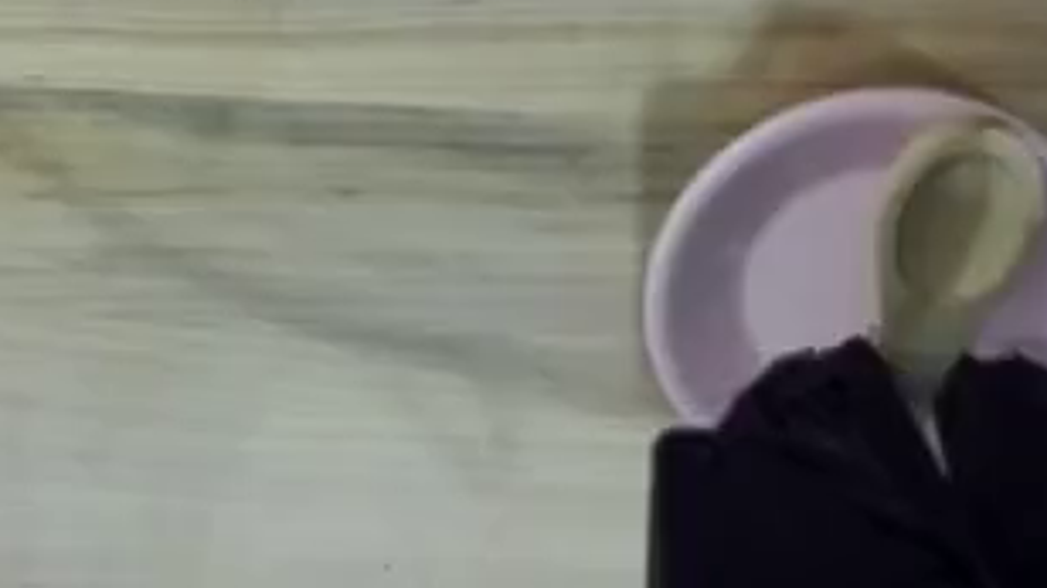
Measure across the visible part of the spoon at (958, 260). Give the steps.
Real size: about 2.3 cm
Opposite edges: (880, 219), (1003, 284)
Size in pixels = sqrt((1003 - 880)^2 + (284 - 219)^2) = 139 px
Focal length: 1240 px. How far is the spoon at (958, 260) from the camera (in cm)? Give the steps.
Depth = focal length * real size / size in pixels = 1240 * 2.3 / 139 = 20.5 cm
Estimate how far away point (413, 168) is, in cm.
21.3
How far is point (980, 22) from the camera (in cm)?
19.6
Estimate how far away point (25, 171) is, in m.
0.217
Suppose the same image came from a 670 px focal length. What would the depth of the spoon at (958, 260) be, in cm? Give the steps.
Depth = focal length * real size / size in pixels = 670 * 2.3 / 139 = 11.1 cm
